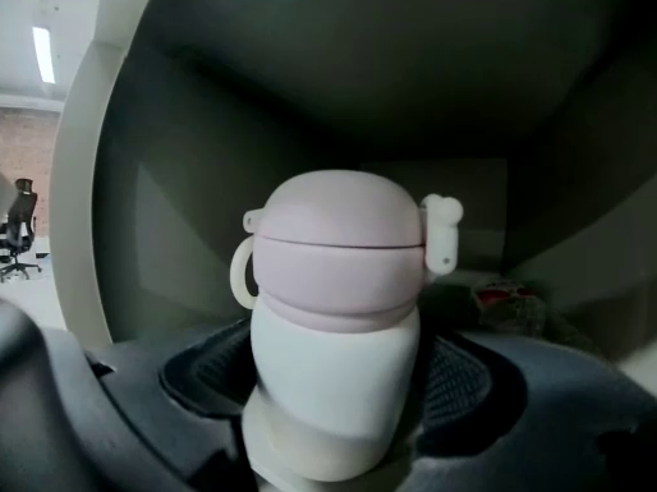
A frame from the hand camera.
Q: What would a ruler say the pale pink lid at pixel (320, 207) is, lengthwise?
A: 0.05 metres
Q: Range to the pale pink lid at pixel (320, 207)?
A: 0.06 metres
